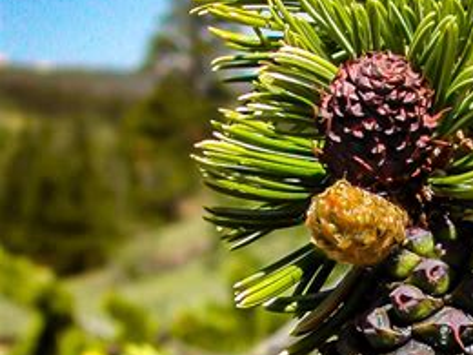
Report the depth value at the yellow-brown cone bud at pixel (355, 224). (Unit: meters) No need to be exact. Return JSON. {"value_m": 0.24}
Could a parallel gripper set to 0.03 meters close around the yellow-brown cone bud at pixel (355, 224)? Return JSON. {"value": true}
